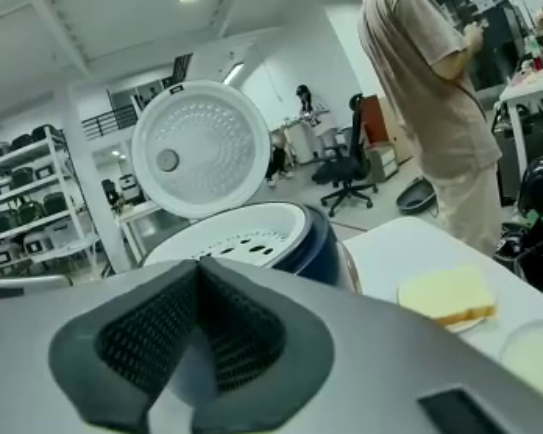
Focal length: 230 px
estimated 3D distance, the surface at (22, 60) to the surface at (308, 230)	10.7 feet
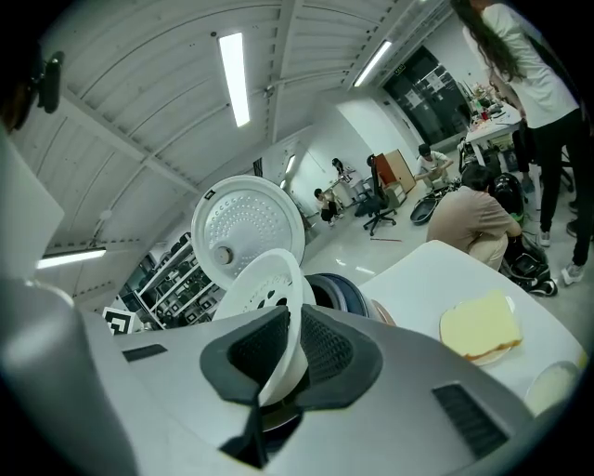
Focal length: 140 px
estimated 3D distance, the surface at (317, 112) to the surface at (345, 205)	7.9 feet
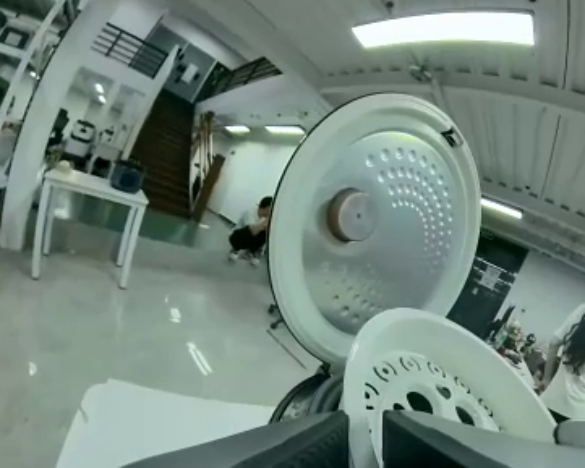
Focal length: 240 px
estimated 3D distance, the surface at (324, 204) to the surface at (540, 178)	11.5 feet
